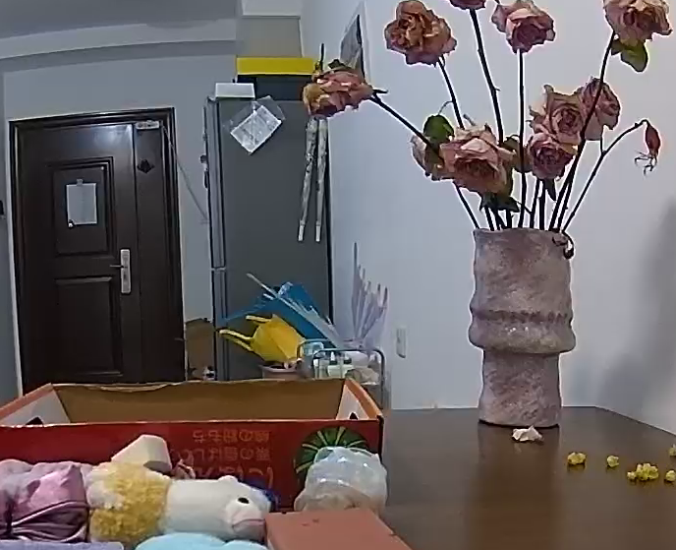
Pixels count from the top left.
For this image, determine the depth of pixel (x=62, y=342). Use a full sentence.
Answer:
From the viewpoint of this photo, pixel (x=62, y=342) is 4.91 meters away.
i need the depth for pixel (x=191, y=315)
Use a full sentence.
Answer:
Along the camera's viewing axis, pixel (x=191, y=315) is 5.10 meters out.
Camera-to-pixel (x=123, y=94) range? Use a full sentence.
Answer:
From where the picture was taken, pixel (x=123, y=94) is about 5.02 meters away.
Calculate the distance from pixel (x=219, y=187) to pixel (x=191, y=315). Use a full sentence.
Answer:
The distance from pixel (x=219, y=187) to pixel (x=191, y=315) is 1.88 meters.
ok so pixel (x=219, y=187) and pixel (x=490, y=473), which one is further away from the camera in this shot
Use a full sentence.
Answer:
Checking pixel (x=219, y=187) against pixel (x=490, y=473), the farther from the camera turns out to be pixel (x=219, y=187).
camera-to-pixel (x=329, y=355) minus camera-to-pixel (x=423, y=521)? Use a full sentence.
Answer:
The camera's distance to pixel (x=329, y=355) is greater than its distance to pixel (x=423, y=521) by 1.90 meters.
